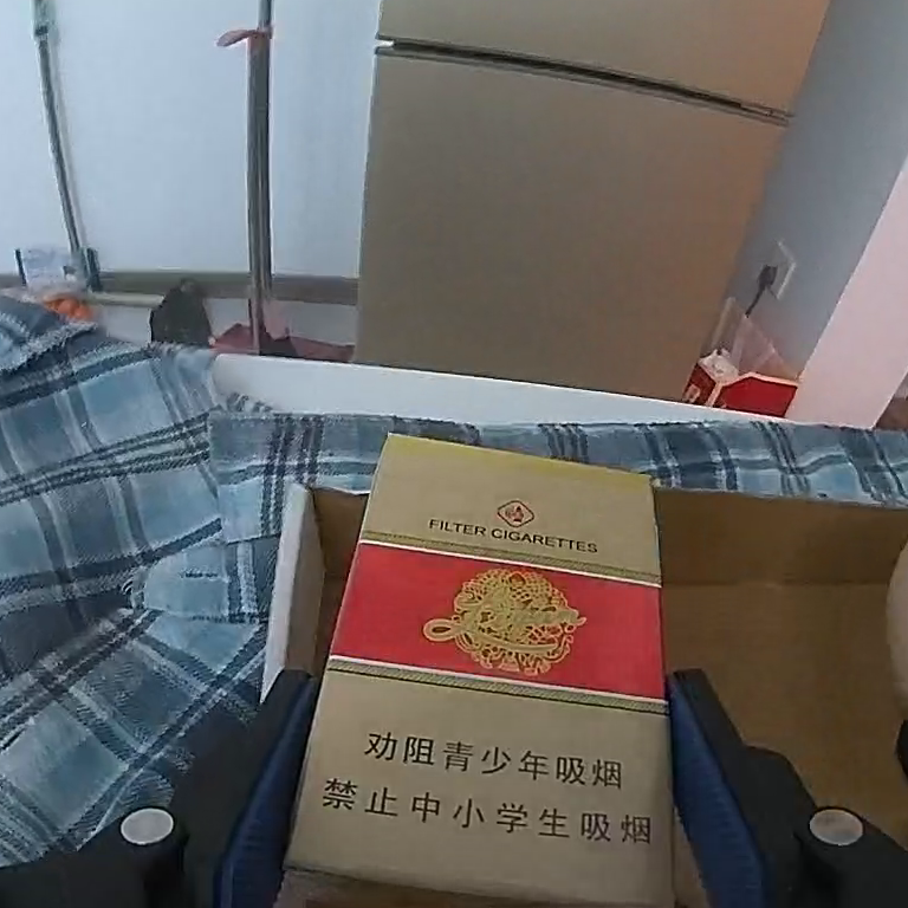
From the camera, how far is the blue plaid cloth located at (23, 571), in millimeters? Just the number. 167
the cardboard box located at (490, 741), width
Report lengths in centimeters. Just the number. 5.3
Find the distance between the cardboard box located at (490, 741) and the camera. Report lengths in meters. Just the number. 0.101
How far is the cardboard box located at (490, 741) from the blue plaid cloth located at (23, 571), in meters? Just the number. 0.144
